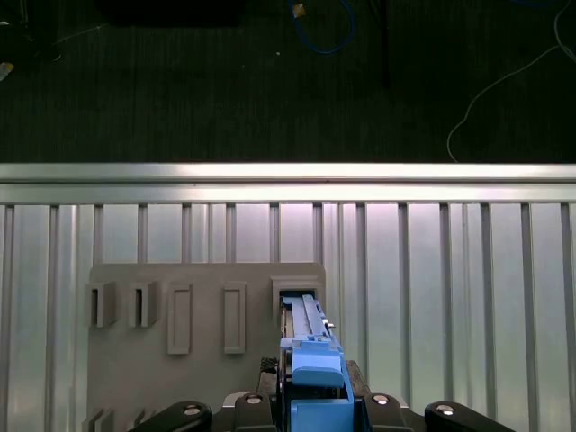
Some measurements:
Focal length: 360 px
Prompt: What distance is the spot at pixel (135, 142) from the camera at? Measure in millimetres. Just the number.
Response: 1118

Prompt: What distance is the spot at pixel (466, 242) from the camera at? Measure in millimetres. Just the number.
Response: 333

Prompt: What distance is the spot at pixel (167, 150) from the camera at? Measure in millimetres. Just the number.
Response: 1120

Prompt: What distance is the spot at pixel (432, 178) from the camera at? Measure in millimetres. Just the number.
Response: 334

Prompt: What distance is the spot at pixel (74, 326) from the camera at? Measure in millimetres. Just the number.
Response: 312

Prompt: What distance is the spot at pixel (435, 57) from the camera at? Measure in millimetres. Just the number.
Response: 1197

